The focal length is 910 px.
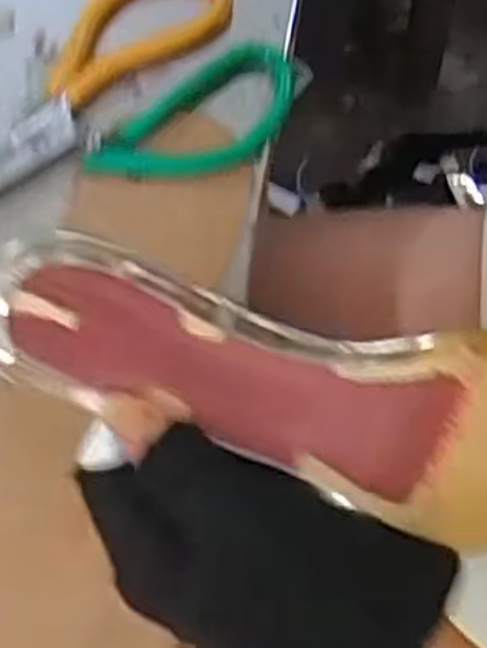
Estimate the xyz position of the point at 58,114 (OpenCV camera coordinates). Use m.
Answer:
(-0.086, -0.097, 0.418)

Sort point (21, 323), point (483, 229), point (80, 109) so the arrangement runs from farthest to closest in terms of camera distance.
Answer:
point (483, 229) → point (80, 109) → point (21, 323)

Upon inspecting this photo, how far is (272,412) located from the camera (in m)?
0.302

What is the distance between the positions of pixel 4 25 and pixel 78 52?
0.153 ft

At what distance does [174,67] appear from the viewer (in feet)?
1.424

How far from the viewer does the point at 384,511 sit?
311 mm

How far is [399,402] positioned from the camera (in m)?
0.308

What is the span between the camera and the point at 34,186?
41.5cm

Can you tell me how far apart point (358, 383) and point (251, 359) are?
36 mm

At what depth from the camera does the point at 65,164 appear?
1.370 ft

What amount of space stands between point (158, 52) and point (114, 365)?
0.194m

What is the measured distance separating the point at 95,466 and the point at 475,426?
0.420 feet

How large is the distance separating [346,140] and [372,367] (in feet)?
3.180

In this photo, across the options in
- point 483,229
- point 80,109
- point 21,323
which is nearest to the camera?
point 21,323

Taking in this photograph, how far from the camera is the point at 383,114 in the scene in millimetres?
1214

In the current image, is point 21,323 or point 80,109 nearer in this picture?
point 21,323

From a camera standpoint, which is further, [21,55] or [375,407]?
[21,55]

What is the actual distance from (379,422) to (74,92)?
0.222 m

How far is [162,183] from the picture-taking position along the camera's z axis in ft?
1.361

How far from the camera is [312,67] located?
1162mm

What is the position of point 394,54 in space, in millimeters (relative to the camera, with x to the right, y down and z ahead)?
(199, -354, 1155)

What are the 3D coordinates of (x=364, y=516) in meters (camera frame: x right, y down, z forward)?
(0.040, 0.062, 0.309)
